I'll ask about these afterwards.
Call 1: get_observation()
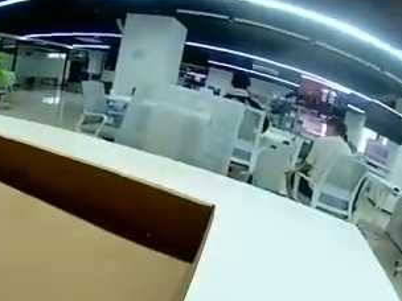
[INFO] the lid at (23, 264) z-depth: 0.5 feet
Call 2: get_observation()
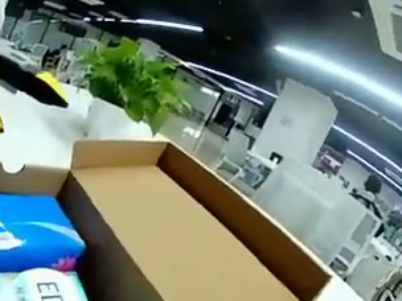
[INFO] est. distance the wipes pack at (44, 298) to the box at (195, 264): 0.5 feet
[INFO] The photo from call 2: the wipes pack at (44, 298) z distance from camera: 0.5 feet
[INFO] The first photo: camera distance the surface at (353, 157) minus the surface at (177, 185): 4.8 feet
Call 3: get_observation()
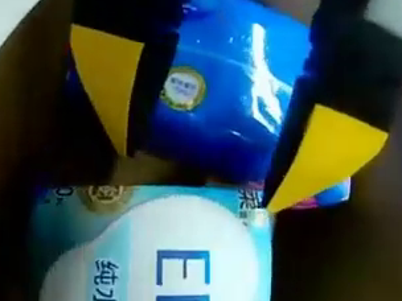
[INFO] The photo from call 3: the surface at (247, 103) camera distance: 0.4 feet
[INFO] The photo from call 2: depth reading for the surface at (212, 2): 11.9 feet
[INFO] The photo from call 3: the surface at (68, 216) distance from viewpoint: 0.3 feet
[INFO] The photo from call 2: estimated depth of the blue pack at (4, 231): 0.7 feet
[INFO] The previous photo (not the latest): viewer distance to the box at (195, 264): 0.8 feet
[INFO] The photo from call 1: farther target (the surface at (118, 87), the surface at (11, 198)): the surface at (118, 87)
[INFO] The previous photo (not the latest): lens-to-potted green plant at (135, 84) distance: 2.5 feet
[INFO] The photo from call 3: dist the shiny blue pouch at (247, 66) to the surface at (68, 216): 0.3 feet
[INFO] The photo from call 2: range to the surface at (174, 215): 1.0 feet
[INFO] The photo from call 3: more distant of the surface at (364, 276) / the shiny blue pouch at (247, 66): the shiny blue pouch at (247, 66)
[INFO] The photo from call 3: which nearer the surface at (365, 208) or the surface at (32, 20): the surface at (32, 20)
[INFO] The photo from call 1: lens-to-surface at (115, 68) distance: 14.7 feet
